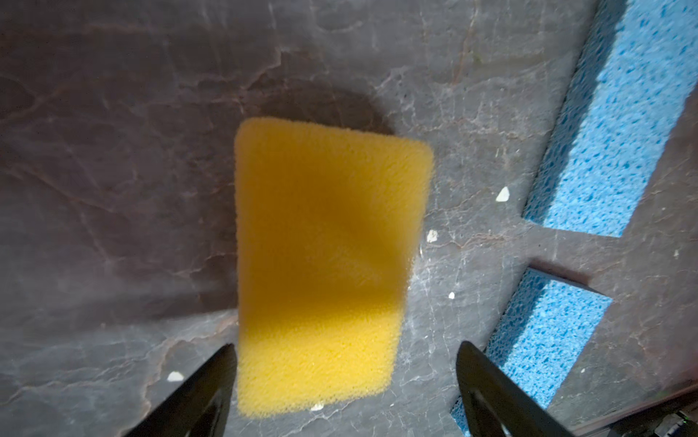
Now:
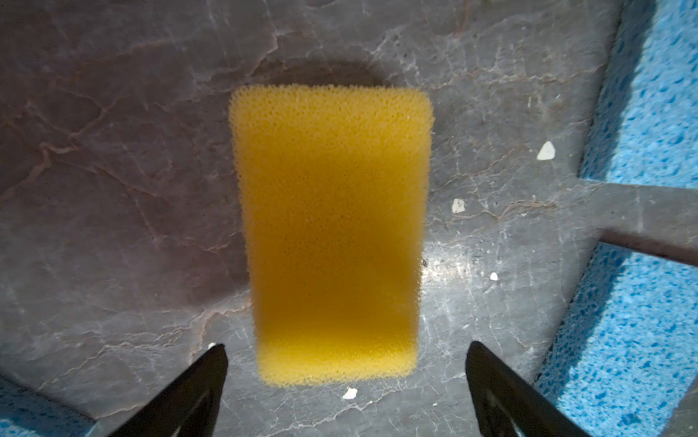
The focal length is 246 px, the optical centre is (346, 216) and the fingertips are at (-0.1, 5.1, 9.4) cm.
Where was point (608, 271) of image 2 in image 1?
[532, 292]
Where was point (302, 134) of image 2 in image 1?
[313, 174]
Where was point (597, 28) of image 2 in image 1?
[551, 101]
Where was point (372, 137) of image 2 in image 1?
[380, 183]
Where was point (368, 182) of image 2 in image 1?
[371, 223]
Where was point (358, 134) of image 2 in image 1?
[367, 178]
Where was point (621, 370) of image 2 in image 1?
[530, 366]
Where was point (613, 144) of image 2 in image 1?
[551, 197]
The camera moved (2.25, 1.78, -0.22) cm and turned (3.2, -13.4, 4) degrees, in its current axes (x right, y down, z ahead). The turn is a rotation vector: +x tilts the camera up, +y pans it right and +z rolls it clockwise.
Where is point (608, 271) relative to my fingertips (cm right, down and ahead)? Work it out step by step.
Same point in image 1: (532, 292)
Lens distortion: small
Corrected for the turn = (532, 292) rotated by (-3.2, 13.4, -4) degrees = (658, 310)
Shift in x = 658 - 608 = 50 px
Pixels from centre = 658 - 346 = 312 px
Depth = (focal length * move right - pixels from centre * move ahead) / shift = (246 * 2.25 - 312 * (-0.22)) / 50 = (553.5 - (-68.64)) / 50 = 622.14 / 50 = 12.4 cm
Right of the camera ≈ 13.3 cm
Down from the camera ≈ 2.6 cm
Offset = (right, down, depth) - fingertips = (13.3, 2.6, 12.4) - (-0.1, 5.1, 9.4) = (13.4, -2.5, 3.0) cm
Would closing now pinch that exact spot? no
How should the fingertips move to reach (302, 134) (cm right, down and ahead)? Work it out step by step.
Same point in image 1: (313, 174)
Lens distortion: small
Corrected for the turn = (313, 174) rotated by (-3.2, 13.4, -4) degrees = (368, 189)
Shift in x = 368 - 302 = 66 px
Pixels from centre = 368 - 346 = 22 px
Depth = (focal length * move right - pixels from centre * move ahead) / shift = (246 * 2.25 - 22 * (-0.22)) / 66 = (553.5 - (-4.84)) / 66 = 558.34 / 66 = 8.5 cm
Right of the camera = (x - centre x) * depth / focal length = (302 - 346) * 8.5 / 246 = -1.5 cm
Down from the camera = (y - centre y) * depth / focal length = (134 - 216) * 8.5 / 246 = -2.8 cm
Offset = (right, down, depth) - fingertips = (-1.5, -2.8, 8.5) - (-0.1, 5.1, 9.4) = (-1.4, -7.9, -0.9) cm
Would closing now pinch that exact spot? no
